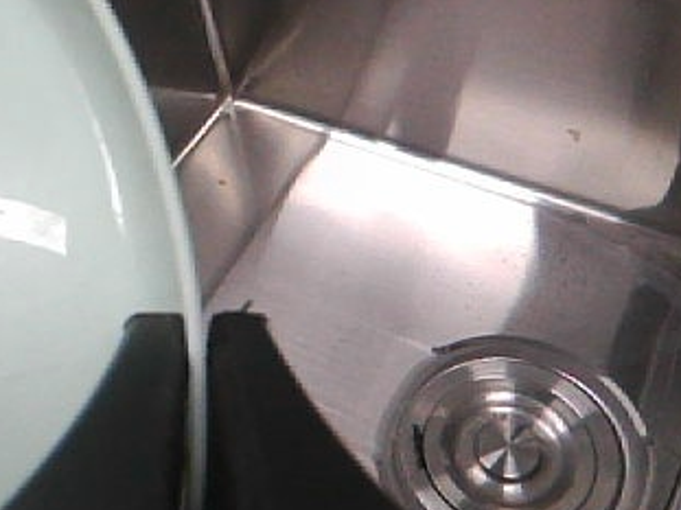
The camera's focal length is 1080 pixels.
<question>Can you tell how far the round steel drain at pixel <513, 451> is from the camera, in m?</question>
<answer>0.597 metres</answer>
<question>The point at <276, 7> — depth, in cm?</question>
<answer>68.3 centimetres</answer>
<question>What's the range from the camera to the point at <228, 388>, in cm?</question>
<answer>9.9 centimetres</answer>
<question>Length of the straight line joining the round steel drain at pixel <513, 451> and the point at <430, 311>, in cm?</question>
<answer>9.4 centimetres</answer>
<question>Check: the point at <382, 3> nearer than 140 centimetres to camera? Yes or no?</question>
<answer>yes</answer>
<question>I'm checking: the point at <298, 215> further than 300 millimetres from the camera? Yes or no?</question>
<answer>yes</answer>
